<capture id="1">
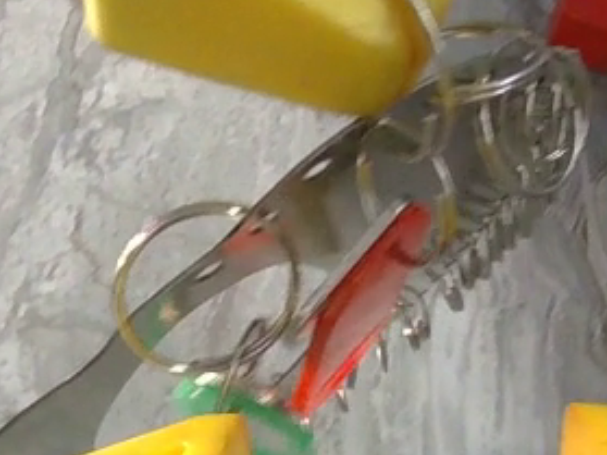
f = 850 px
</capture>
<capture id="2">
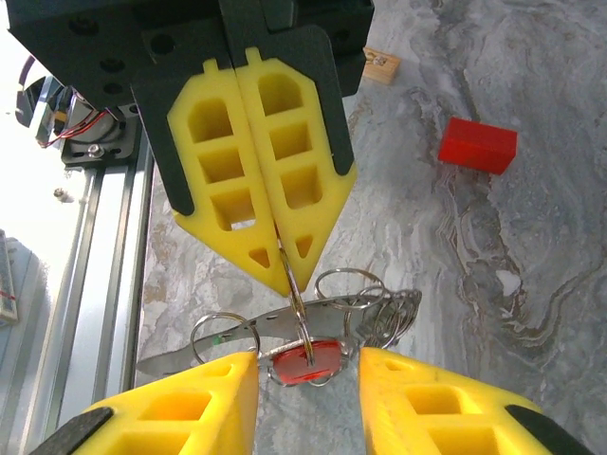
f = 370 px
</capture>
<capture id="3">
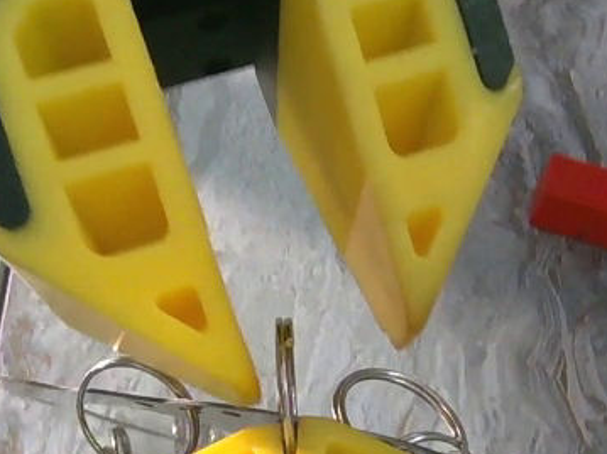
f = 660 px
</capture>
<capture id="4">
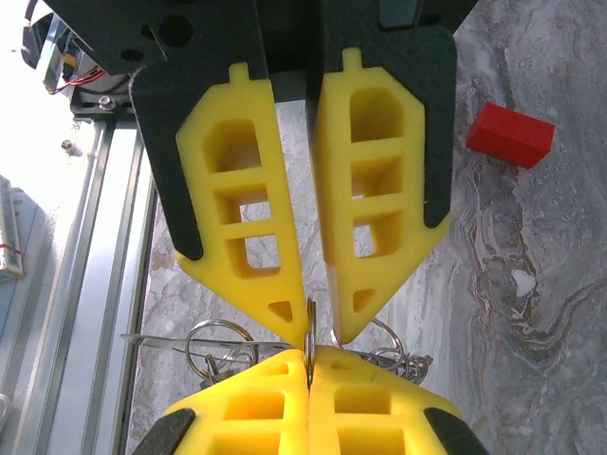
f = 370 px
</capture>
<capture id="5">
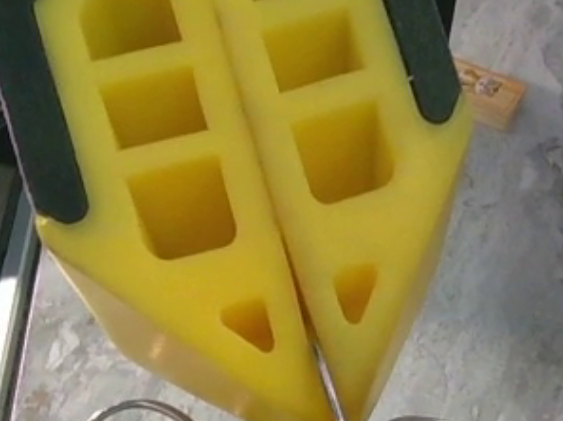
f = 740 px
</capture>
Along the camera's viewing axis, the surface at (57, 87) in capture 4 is 33.6 centimeters out.
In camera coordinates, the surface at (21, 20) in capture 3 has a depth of 8.1 centimeters.
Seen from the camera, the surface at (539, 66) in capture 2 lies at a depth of 41.4 centimeters.
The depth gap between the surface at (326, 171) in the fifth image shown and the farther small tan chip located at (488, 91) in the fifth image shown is 32.7 centimeters.
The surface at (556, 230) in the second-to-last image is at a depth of 30.6 centimeters.
